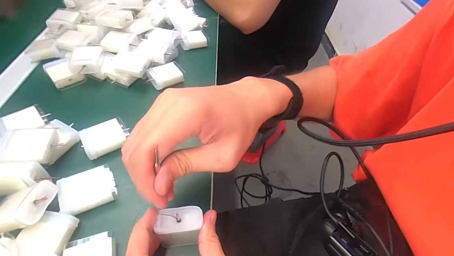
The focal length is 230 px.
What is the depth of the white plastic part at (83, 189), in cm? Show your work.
Opposite edges: (58, 200), (114, 181)
Actual size ≈ 6.4 cm
Size in the image = √((114 − 58)² + (200 − 181)²) = 59 px
Depth = focal length × actual size / size in the image = 230 × 6.4 / 59 = 24.9 cm
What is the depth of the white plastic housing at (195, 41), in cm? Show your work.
Opposite edges: (180, 42), (207, 42)
Actual size ≈ 5.3 cm
Size in the image = 207 − 180 = 27 px
Depth = focal length × actual size / size in the image = 230 × 5.3 / 27 = 45.1 cm
